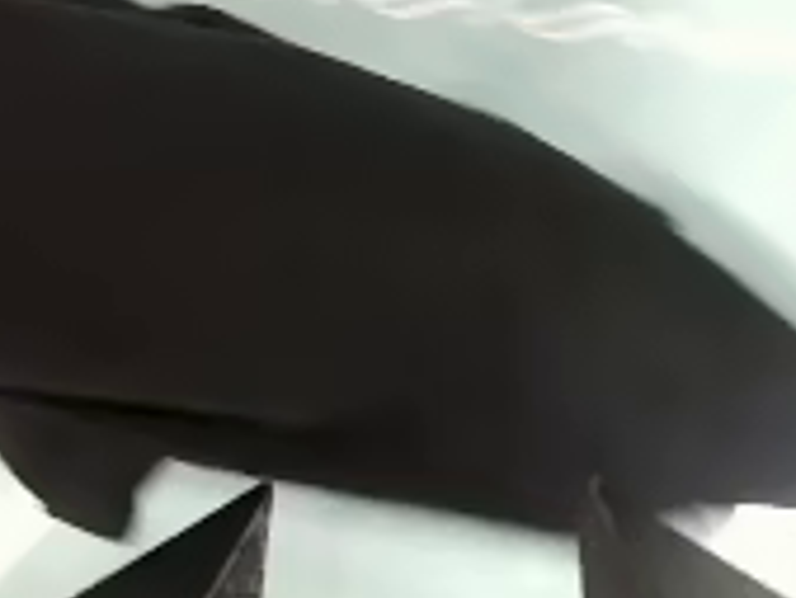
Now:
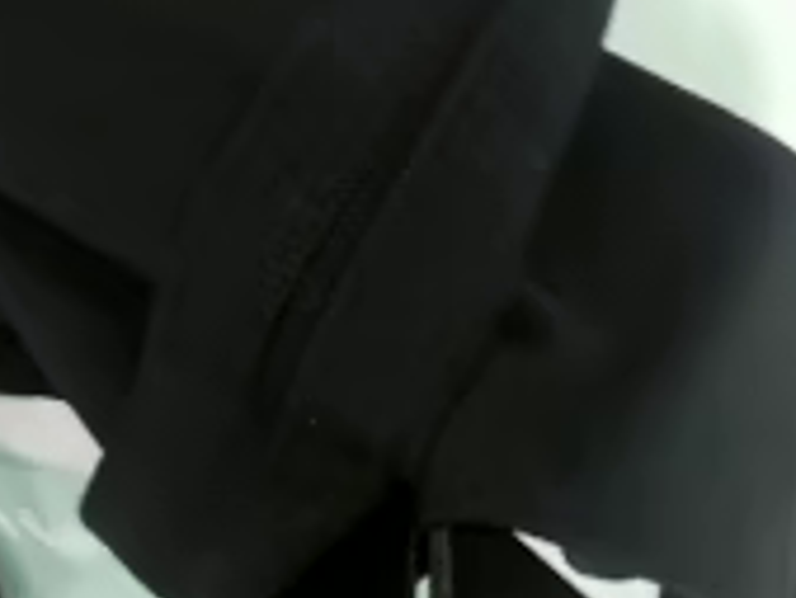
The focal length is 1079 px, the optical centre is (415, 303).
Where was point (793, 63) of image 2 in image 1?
out of view
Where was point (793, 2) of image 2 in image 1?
out of view
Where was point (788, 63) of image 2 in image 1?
out of view
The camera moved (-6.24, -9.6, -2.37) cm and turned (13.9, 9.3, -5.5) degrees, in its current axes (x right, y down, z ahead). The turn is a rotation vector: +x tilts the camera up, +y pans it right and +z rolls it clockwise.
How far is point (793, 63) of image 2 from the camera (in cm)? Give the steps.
In image 1: out of view, so can't triangulate
Depth ≈ 23.7 cm
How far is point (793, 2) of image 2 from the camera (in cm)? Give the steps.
In image 1: out of view, so can't triangulate
Depth ≈ 23.3 cm
